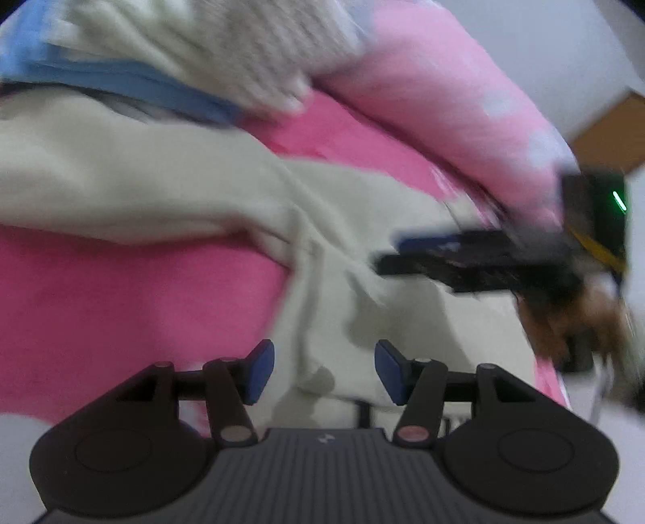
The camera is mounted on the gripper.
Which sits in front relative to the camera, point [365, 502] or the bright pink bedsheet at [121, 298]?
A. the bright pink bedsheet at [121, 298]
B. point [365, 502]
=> B
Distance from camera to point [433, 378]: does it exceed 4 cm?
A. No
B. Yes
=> B
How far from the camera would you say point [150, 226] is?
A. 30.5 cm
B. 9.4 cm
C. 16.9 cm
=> C
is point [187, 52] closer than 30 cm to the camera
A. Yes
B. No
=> A
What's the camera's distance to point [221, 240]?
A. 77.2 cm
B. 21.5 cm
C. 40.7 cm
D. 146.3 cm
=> B
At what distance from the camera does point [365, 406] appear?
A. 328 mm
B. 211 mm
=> B
